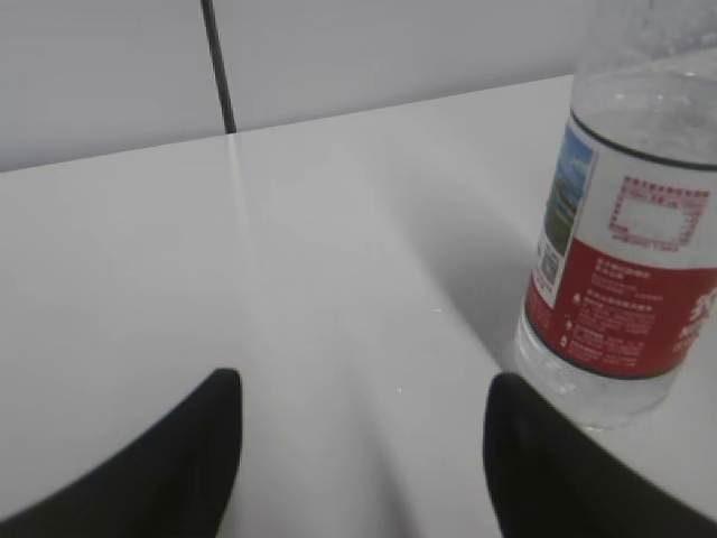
| depth of the bottle near (623, 258) | 17cm |
| the spot at pixel (149, 172) z distance from camera | 39cm |
| camera-to-spot at pixel (34, 211) distance | 35cm |
| closer to viewer the spot at pixel (206, 118) vs the spot at pixel (93, 213) | the spot at pixel (93, 213) |
